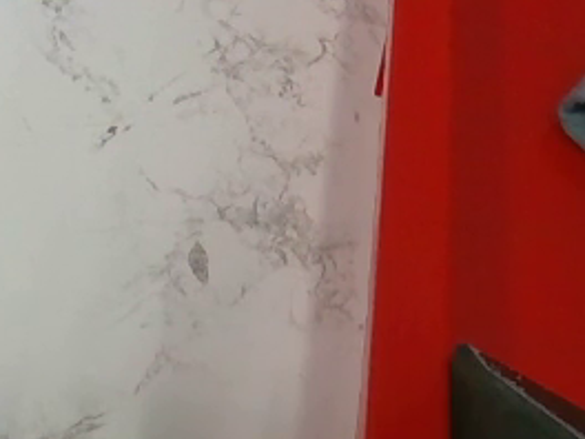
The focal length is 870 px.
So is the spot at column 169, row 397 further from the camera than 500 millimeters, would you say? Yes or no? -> No
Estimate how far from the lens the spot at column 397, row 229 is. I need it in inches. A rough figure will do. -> 7
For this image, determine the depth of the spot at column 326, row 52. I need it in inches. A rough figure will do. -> 12
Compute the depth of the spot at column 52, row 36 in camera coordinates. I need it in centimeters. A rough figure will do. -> 29
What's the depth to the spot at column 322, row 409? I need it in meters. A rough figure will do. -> 0.23
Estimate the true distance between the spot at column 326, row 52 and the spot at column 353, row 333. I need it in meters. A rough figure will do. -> 0.11
